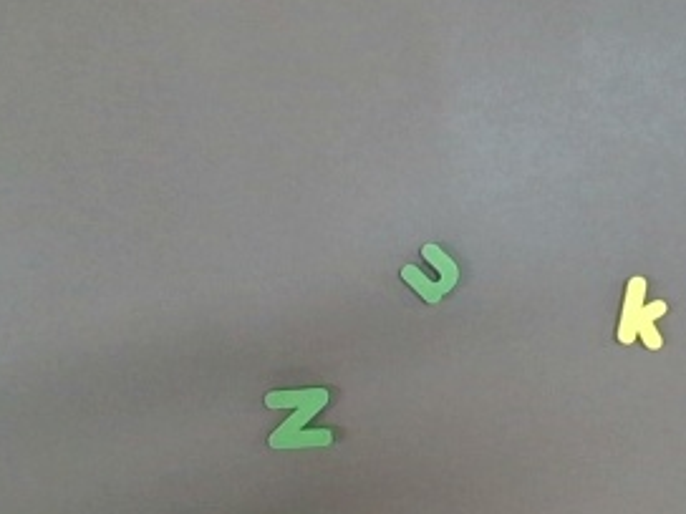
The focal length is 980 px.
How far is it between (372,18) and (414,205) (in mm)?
94

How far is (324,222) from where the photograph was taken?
49.0 centimetres

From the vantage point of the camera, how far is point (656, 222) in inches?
18.44

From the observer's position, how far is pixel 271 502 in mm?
499

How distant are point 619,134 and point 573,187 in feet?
0.112

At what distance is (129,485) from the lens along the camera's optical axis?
0.508 metres

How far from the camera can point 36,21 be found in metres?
0.505

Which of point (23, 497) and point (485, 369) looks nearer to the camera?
point (485, 369)

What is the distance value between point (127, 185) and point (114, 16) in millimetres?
83

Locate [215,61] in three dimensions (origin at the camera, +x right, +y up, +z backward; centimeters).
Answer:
(-6.1, 9.6, -49.4)

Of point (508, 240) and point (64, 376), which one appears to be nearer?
point (508, 240)

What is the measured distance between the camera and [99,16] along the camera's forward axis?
50.1cm

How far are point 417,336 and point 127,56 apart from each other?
0.653 ft

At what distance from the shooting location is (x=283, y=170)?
1.614 ft

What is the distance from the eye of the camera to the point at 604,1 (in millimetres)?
468

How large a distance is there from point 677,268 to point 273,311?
0.662 feet

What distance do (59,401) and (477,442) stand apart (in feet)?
0.695

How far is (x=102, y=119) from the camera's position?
0.503 m

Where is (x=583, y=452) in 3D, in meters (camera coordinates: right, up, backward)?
(0.121, -0.098, -0.478)

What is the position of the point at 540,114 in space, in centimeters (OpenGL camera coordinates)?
(9.8, 7.0, -47.4)
